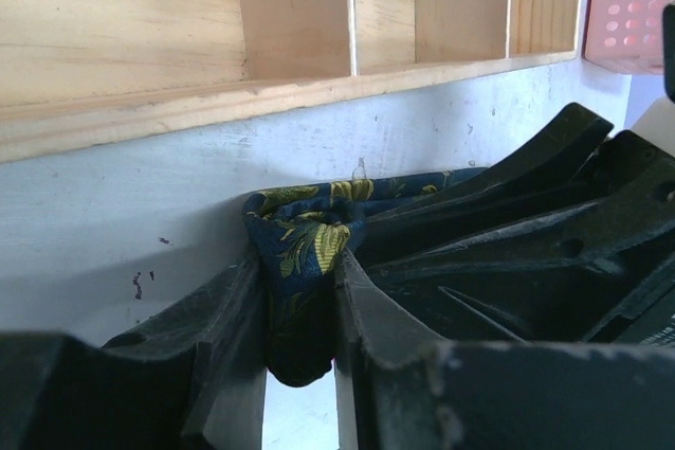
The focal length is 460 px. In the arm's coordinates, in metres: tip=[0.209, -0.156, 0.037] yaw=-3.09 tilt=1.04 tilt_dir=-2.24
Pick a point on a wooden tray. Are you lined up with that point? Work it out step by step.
Wooden tray: at (57, 47)
Where the gripper would land if lowered vertically: (237, 236)
Offset right in the picture ≈ -0.059 m
Offset up in the picture ≈ 0.061 m
Picture right, in the arm's axes = (cos(yaw), sin(yaw)) = (cos(-3.09), sin(-3.09)) = (-0.999, -0.052)
Picture up, in the arm's axes = (-sin(yaw), cos(yaw)) = (0.052, -0.999)
Move = offset right × picture right + offset up × picture up = -0.059 × (-0.999, -0.052) + 0.061 × (0.052, -0.999) = (0.062, -0.058) m
Target = tip + move = (0.209, -0.156) + (0.062, -0.058) = (0.271, -0.214) m
Distance to move = √(0.062² + (-0.058)²) = 0.085 m
Lined up (within 0.02 m)? 0.085 ≥ 0.02, so no
